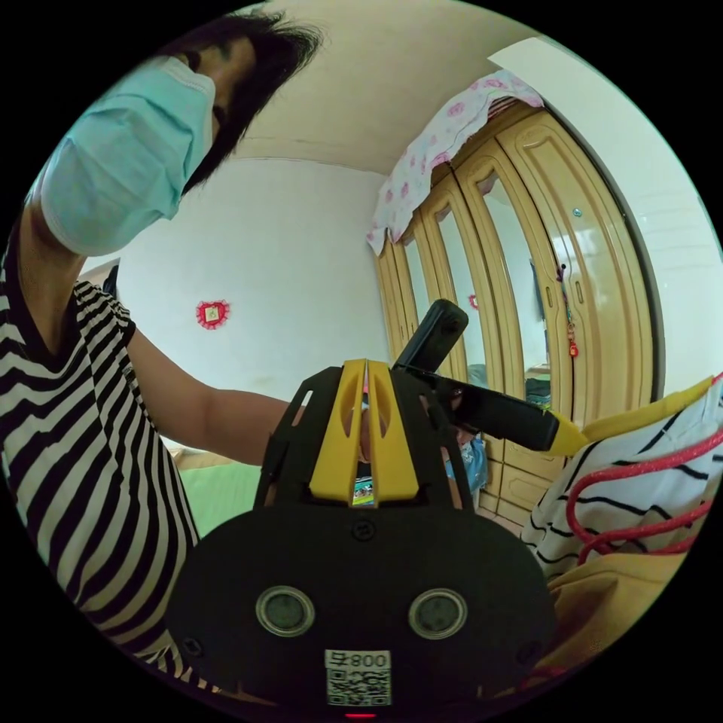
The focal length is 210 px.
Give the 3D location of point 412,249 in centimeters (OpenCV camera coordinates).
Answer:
(49.3, -118.6, 186.9)

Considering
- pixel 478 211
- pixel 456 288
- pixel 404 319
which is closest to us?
pixel 478 211

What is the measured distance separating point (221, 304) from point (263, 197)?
1.462 m

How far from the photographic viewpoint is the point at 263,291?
2084 mm

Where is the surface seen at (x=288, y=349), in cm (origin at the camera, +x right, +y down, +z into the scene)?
(-81.4, -21.7, 219.9)

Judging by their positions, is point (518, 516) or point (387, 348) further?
point (387, 348)

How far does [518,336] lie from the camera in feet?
3.634

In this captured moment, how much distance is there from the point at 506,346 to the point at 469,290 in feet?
1.741

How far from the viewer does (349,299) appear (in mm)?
2406

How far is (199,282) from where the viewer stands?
182.4cm

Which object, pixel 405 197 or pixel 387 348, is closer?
pixel 405 197

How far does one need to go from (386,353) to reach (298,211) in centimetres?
211.9

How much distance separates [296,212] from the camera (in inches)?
82.53

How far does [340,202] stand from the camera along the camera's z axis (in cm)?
225.8

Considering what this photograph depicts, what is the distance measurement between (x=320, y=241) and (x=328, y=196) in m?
0.727

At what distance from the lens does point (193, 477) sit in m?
1.245

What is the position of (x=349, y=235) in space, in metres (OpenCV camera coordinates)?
(-0.174, -1.681, 2.342)

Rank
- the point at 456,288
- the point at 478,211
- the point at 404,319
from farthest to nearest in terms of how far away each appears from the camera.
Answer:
1. the point at 404,319
2. the point at 456,288
3. the point at 478,211

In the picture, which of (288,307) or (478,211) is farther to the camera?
(288,307)

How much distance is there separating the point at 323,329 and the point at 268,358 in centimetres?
68.6

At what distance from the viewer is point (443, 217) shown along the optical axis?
143.6cm

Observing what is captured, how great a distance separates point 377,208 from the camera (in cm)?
211.6

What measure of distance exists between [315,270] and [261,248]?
694 mm
